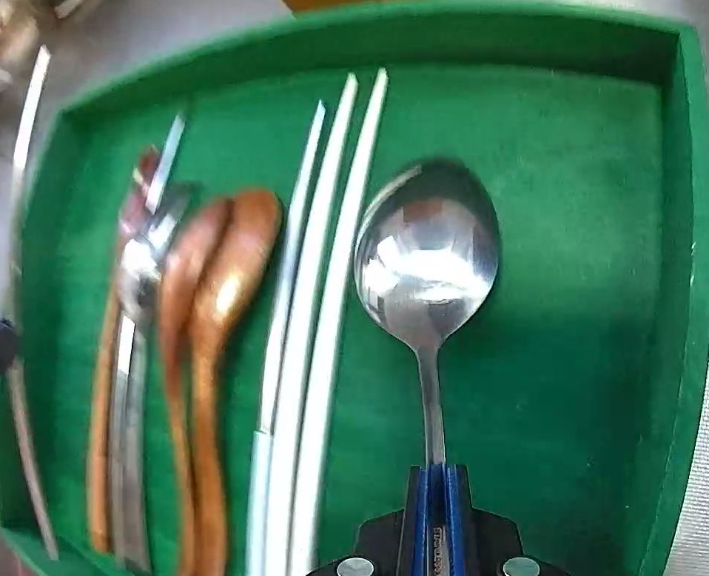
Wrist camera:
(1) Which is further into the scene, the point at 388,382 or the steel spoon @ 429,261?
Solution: The point at 388,382.
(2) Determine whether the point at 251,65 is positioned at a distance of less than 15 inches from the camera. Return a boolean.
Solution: True
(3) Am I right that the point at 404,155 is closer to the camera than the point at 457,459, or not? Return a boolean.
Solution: False
